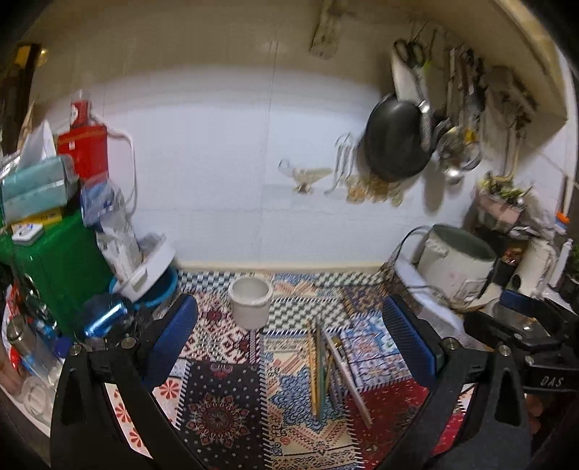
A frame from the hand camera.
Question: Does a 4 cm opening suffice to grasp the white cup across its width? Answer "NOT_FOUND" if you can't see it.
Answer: No.

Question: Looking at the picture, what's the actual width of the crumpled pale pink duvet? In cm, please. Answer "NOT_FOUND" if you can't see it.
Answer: NOT_FOUND

